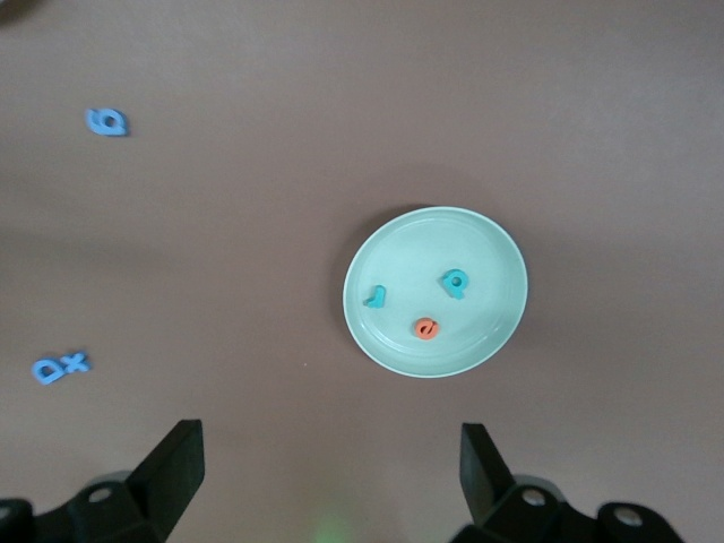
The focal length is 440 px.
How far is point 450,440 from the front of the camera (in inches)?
22.19

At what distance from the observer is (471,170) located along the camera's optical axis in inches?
17.68

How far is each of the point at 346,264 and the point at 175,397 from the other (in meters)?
0.270

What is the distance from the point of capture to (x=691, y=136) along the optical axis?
44.4 centimetres

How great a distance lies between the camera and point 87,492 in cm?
10.5

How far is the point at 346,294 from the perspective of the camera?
0.465m

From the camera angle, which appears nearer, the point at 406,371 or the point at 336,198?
the point at 336,198

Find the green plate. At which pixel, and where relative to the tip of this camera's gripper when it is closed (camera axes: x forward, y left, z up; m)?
(487,255), offset (0.310, -0.143, 0.079)

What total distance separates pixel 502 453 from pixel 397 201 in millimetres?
363

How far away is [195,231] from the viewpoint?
1.515 ft

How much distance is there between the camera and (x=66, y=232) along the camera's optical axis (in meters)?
0.457

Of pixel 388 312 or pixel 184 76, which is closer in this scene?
pixel 184 76

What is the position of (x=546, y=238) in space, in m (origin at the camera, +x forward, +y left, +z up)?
(0.476, -0.199, 0.038)

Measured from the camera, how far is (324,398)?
1.762 feet

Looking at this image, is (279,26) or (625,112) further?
(625,112)

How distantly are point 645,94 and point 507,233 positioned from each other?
18.8 cm

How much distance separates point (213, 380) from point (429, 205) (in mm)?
327

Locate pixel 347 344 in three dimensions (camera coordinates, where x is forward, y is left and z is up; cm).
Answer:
(51.3, 2.0, -8.3)
